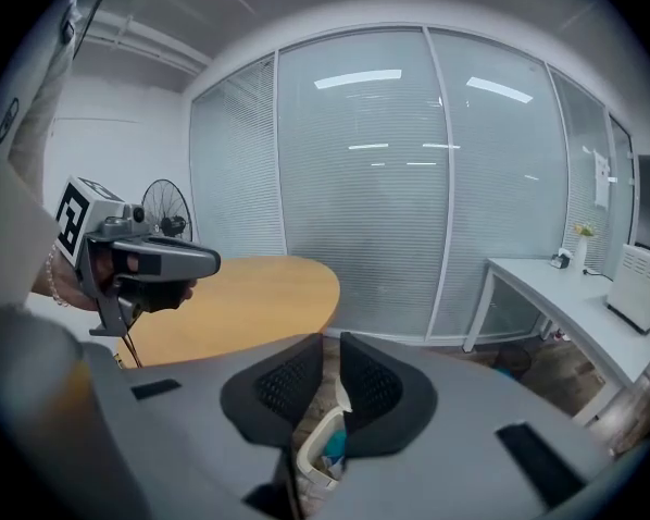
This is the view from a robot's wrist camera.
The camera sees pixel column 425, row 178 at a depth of 30.9 inches.
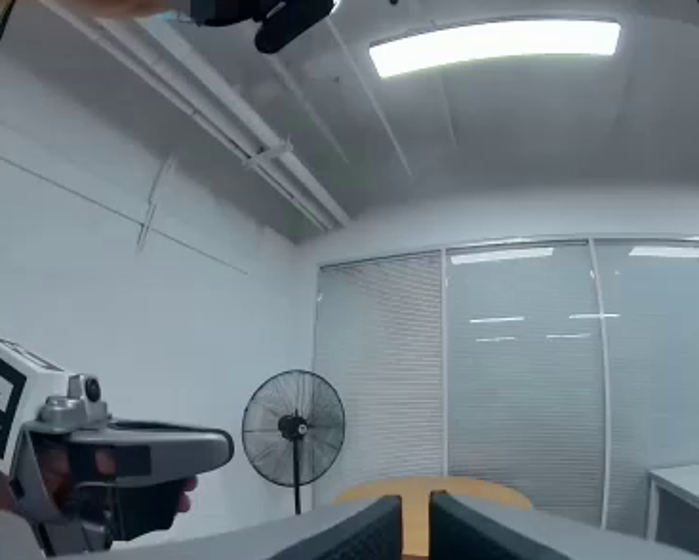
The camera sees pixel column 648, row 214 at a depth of 58.1 inches.
